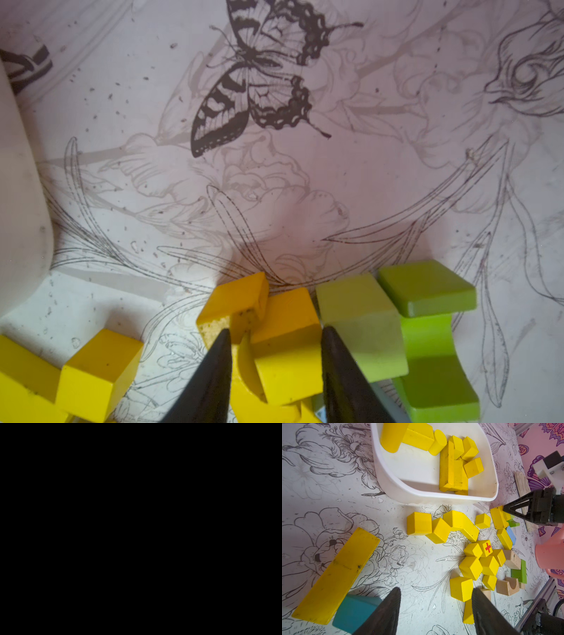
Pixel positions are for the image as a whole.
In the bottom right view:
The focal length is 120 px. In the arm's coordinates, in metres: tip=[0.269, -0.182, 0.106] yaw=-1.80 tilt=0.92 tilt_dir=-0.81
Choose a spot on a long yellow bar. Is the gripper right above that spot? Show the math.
Long yellow bar: pixel (335, 575)
Going straight down, the gripper lands at: (398, 579)
Error right in the picture: about -0.070 m
Error up in the picture: about 0.010 m
Picture right, in the arm's axes = (cos(yaw), sin(yaw)) = (cos(-1.80), sin(-1.80)) = (-0.227, -0.974)
Picture up, in the arm's axes = (-sin(yaw), cos(yaw)) = (0.974, -0.227)
Move = error right * picture right + error up * picture up = -0.070 * (-0.227, -0.974) + 0.010 * (0.974, -0.227) = (0.026, 0.066) m
Target = tip + move = (0.269, -0.182) + (0.026, 0.066) = (0.295, -0.116) m
Distance to move = sqrt(0.026^2 + 0.066^2) = 0.071 m
Lined up (within 0.02 m)? 0.071 >= 0.02, so no
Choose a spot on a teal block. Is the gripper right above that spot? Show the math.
Teal block: pixel (354, 612)
Going straight down, the gripper lands at: (398, 579)
Error right in the picture: about -0.049 m
Error up in the picture: about -0.026 m
Picture right, in the arm's axes = (cos(yaw), sin(yaw)) = (cos(-1.80), sin(-1.80)) = (-0.227, -0.974)
Picture up, in the arm's axes = (-sin(yaw), cos(yaw)) = (0.974, -0.227)
Move = error right * picture right + error up * picture up = -0.049 * (-0.227, -0.974) + (-0.026) * (0.974, -0.227) = (-0.014, 0.054) m
Target = tip + move = (0.269, -0.182) + (-0.014, 0.054) = (0.255, -0.128) m
Distance to move = sqrt((-0.014)^2 + 0.054^2) = 0.056 m
Lined up (within 0.02 m)? 0.056 >= 0.02, so no
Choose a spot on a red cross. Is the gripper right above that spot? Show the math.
Red cross: pixel (487, 547)
Going straight down, the gripper lands at: (398, 579)
Error right in the picture: about 0.181 m
Error up in the picture: about 0.049 m
Picture right, in the arm's axes = (cos(yaw), sin(yaw)) = (cos(-1.80), sin(-1.80)) = (-0.227, -0.974)
Picture up, in the arm's axes = (-sin(yaw), cos(yaw)) = (0.974, -0.227)
Move = error right * picture right + error up * picture up = 0.181 * (-0.227, -0.974) + 0.049 * (0.974, -0.227) = (0.007, -0.187) m
Target = tip + move = (0.269, -0.182) + (0.007, -0.187) = (0.276, -0.369) m
Distance to move = sqrt(0.007^2 + (-0.187)^2) = 0.187 m
Lined up (within 0.02 m)? 0.187 >= 0.02, so no
